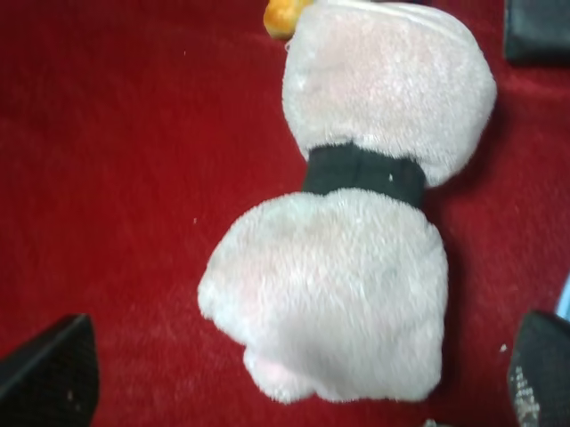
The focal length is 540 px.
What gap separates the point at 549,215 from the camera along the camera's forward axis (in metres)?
0.260

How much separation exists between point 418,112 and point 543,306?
0.111m

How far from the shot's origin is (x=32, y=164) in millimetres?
353

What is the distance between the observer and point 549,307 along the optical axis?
250mm

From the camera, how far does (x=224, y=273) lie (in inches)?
7.80

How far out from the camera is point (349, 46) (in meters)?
0.231

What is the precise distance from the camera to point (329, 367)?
18.9cm

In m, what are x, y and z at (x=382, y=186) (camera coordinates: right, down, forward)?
(0.039, -0.009, 0.214)

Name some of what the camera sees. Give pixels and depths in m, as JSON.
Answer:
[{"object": "towel", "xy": [356, 266], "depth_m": 0.188}]

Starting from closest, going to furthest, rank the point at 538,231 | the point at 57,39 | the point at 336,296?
1. the point at 336,296
2. the point at 538,231
3. the point at 57,39

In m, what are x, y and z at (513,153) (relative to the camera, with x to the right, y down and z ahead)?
(0.115, -0.028, 0.272)

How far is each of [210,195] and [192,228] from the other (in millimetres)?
22

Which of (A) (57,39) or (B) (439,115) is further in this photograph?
(A) (57,39)

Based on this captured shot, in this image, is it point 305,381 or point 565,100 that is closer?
point 305,381

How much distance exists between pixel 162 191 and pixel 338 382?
0.584 ft

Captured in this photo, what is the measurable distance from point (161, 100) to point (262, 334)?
8.23 inches

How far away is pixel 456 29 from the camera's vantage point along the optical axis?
223 mm

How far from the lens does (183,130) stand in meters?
0.338
